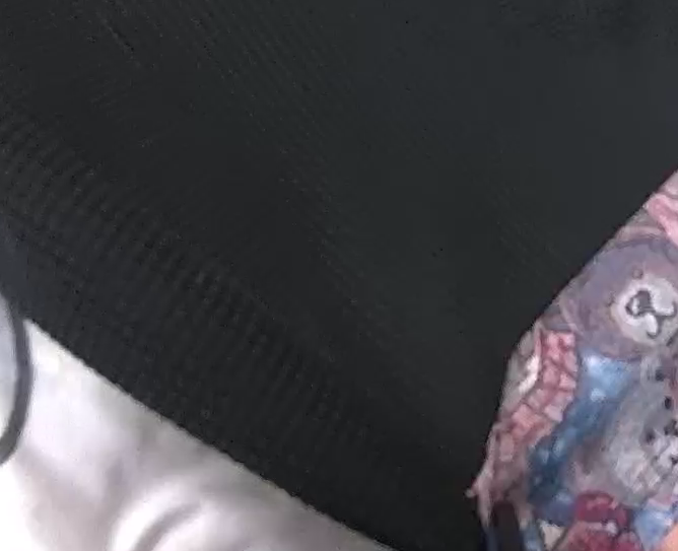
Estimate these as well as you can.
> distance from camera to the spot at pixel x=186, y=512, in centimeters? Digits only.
13.9
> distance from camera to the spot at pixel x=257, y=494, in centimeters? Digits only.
14.6
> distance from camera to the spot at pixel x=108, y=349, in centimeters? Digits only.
11.3
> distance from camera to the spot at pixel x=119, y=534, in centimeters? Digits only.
13.3
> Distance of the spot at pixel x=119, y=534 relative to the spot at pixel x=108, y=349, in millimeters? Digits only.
42
